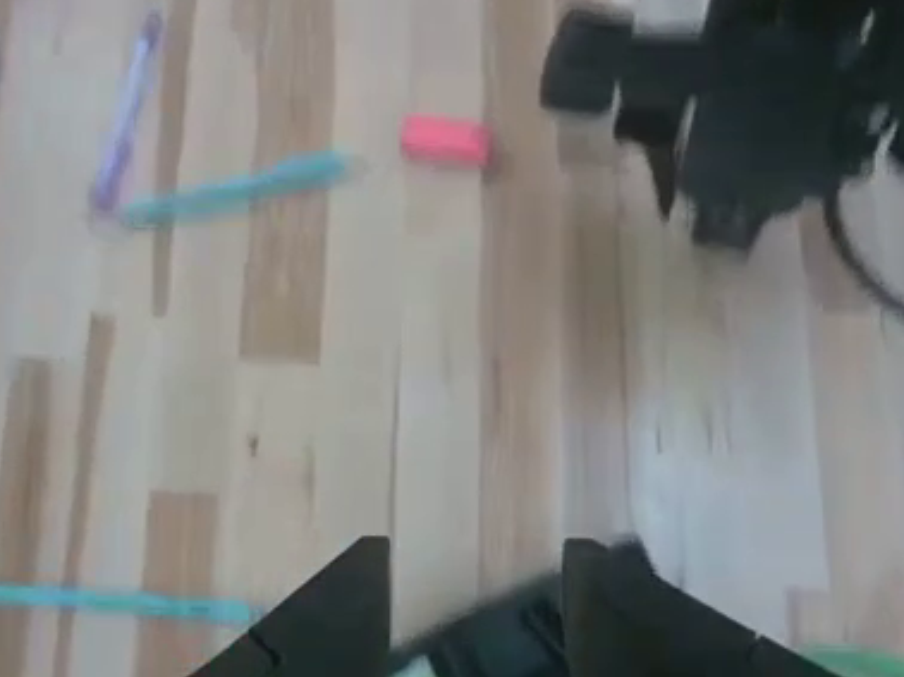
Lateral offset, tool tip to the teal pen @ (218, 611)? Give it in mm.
left 108
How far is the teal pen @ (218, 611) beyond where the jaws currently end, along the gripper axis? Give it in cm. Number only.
25.1
